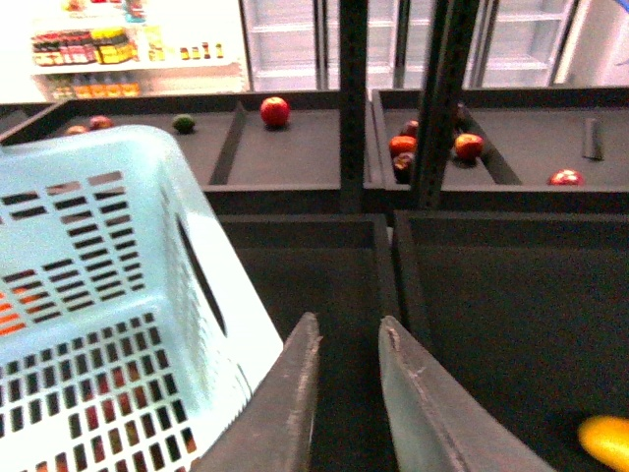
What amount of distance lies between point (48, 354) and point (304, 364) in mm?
400

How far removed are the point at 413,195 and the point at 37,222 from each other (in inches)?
25.93

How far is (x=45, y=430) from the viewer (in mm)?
324

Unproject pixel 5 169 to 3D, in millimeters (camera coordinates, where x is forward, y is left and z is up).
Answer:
(281, 225, 52)

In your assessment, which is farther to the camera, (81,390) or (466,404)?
(81,390)

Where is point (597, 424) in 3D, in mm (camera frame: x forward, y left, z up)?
(465, -338, -220)

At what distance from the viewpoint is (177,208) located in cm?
28.5

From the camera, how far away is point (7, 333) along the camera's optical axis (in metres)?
0.361

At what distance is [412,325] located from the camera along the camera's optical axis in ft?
1.949

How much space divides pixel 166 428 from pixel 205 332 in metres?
0.124

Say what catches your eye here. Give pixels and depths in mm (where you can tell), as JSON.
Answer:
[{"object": "post", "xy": [436, 98], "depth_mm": 671}, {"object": "small dark green avocado", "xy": [184, 123]}]

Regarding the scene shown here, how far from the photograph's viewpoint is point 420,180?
767 millimetres

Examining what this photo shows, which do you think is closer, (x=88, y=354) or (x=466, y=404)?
(x=466, y=404)

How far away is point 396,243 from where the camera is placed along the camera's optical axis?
740 millimetres

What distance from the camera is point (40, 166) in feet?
0.957

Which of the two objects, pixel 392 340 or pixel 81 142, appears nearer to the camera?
pixel 392 340

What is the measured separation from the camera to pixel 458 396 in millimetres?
70

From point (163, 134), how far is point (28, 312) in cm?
21.5
